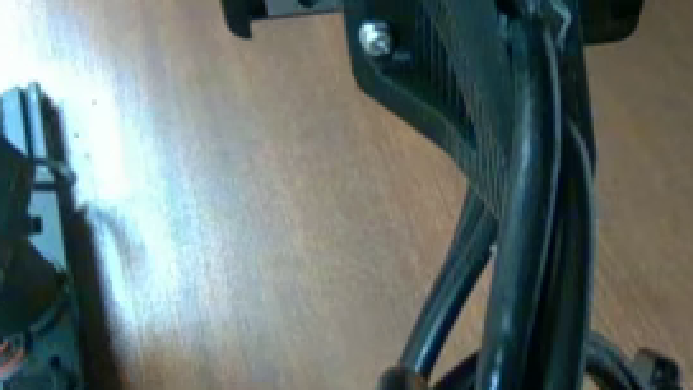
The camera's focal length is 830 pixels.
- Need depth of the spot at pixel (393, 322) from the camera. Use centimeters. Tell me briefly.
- From where the picture was taken, the spot at pixel (393, 322) is about 55.0 centimeters away.
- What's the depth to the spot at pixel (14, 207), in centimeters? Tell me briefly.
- The estimated depth of the spot at pixel (14, 207) from the camera is 48.9 centimeters.
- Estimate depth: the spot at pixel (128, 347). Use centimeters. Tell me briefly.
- The distance from the camera to the spot at pixel (128, 347) is 56.9 centimeters.
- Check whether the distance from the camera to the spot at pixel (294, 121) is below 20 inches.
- no
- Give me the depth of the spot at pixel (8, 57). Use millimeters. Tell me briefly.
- The spot at pixel (8, 57) lies at roughly 740 millimeters from the camera.
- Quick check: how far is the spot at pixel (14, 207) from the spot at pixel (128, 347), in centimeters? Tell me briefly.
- Going straight from the spot at pixel (14, 207) to the spot at pixel (128, 347) covers 12.8 centimeters.
